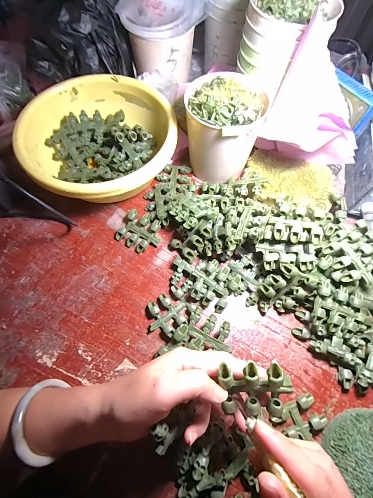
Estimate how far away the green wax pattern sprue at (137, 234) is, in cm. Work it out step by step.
Endpoints: (114, 238), (160, 238)
Real size ≈ 6.9 cm
Size in pixels = 160 - 114 = 46 px
Focal length ≈ 240 px
Distance from the camera = focal length * real size / size in pixels = 240 * 6.9 / 46 = 36.0 cm
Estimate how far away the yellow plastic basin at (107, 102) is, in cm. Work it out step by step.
Endpoints: (12, 138), (177, 138)
Real size ≈ 26.0 cm
Size in pixels = 177 - 12 = 165 px
Distance from the camera = focal length * real size / size in pixels = 240 * 26.0 / 165 = 37.8 cm
